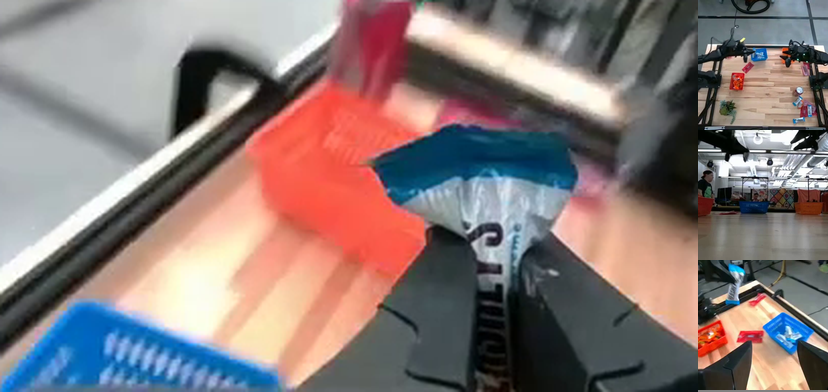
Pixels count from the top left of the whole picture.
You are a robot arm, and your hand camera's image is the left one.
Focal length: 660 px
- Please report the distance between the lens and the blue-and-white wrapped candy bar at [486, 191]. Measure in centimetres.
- About 9.5 cm.
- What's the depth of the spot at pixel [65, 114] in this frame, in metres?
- Looks like 1.881 m.
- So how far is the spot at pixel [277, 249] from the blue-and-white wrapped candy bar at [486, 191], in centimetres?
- Around 39.6 cm, point to point.
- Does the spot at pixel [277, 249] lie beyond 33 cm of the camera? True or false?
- true
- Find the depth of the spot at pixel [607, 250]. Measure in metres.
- It's 0.554 m away.
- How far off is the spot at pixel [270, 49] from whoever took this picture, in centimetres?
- Roughly 236.7 cm.
